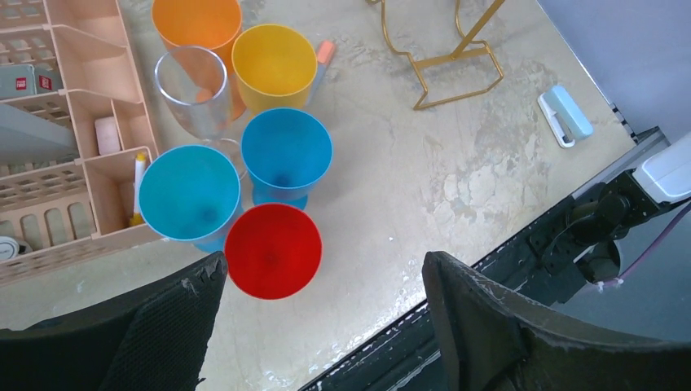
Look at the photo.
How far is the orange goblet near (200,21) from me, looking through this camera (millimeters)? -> 379 mm, roughly.
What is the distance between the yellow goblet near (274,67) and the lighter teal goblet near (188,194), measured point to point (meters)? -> Around 0.172 m, point to point.
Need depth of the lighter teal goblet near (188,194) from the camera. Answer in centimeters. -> It's about 36.2 cm away.
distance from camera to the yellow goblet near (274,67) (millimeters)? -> Estimated at 401 mm.
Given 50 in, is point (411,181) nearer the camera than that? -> yep
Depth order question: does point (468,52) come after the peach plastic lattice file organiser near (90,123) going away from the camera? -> yep
